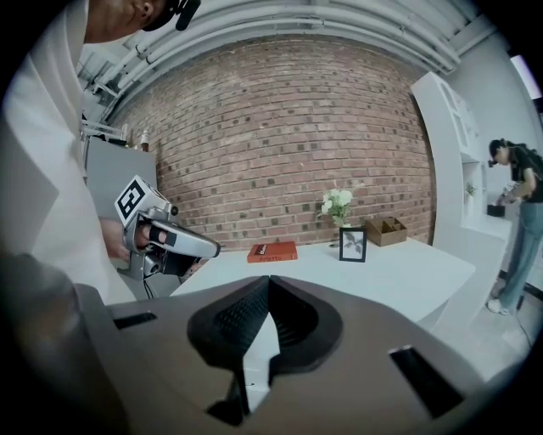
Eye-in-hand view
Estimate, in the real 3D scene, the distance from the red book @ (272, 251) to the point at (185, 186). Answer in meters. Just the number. 0.720
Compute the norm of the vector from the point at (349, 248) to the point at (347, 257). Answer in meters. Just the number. 0.044
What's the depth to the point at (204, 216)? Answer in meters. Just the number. 0.790
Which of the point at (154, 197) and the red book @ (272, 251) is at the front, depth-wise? point at (154, 197)
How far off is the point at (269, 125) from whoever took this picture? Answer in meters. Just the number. 0.675
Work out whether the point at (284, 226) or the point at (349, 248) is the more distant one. point at (284, 226)
